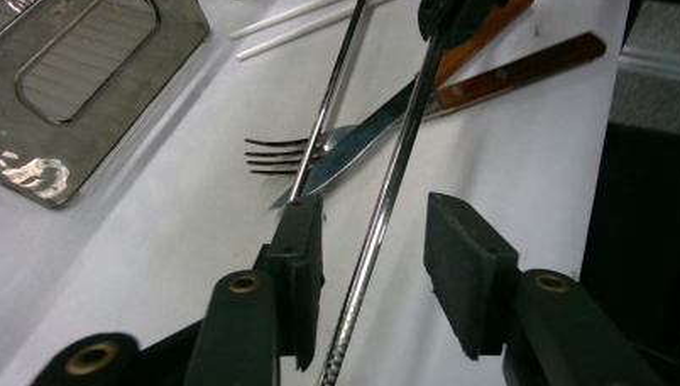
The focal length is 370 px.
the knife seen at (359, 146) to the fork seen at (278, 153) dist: 4.3 cm
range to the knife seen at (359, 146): 18.6 cm
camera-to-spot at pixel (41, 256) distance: 18.5 cm
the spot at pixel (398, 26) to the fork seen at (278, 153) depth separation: 4.0 cm
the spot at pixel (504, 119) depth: 19.3 cm
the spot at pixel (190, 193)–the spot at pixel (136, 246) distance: 3.6 cm
